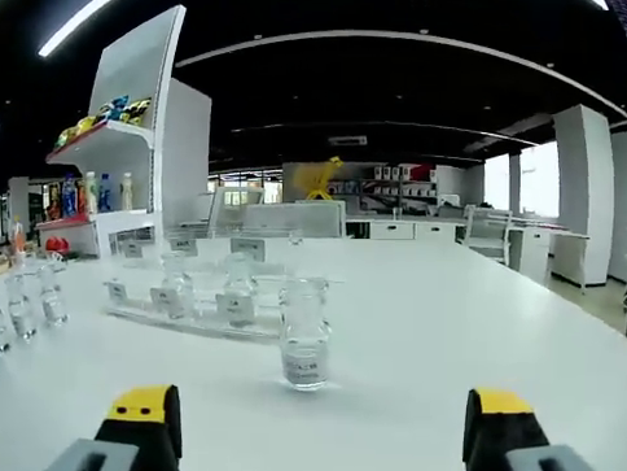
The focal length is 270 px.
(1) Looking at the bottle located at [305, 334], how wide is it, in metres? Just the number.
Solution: 0.039
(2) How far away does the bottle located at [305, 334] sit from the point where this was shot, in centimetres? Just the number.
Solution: 21.3
